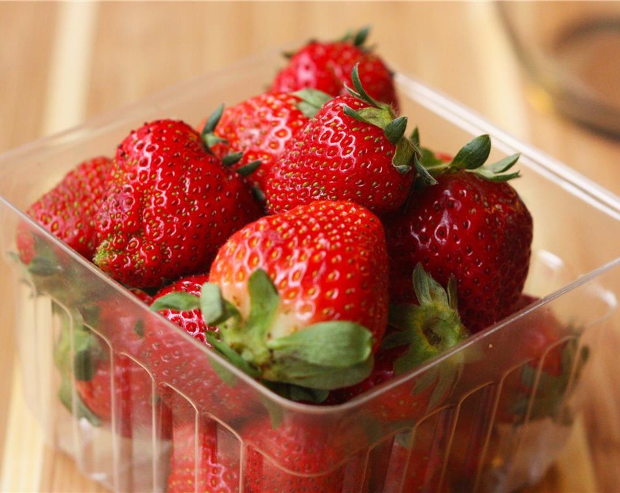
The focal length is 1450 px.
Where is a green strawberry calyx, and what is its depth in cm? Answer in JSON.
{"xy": [281, 353], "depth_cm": 27.7}
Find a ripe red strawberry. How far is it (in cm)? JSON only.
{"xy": [466, 236], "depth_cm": 31.6}
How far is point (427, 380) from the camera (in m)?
0.296
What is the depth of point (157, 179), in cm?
32.0
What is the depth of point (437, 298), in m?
0.306
